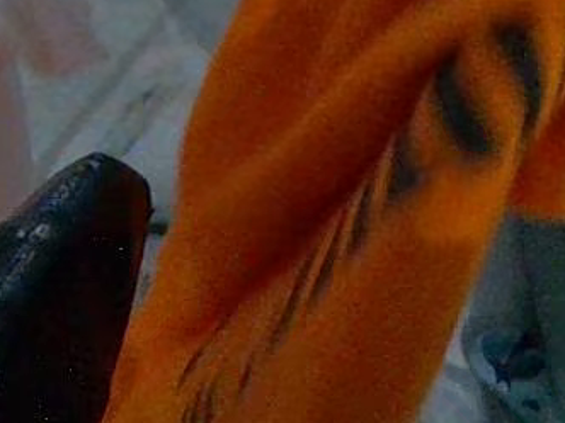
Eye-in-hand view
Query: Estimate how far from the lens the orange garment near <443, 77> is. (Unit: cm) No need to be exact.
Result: 8 cm.
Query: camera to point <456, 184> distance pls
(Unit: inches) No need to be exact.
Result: 3 in.
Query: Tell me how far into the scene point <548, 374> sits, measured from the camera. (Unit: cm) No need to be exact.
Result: 78 cm.
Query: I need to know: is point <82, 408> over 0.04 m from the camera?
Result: Yes.
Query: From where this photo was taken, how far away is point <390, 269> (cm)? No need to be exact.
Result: 8 cm.
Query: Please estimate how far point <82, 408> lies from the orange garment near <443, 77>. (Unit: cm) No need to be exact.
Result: 6 cm.
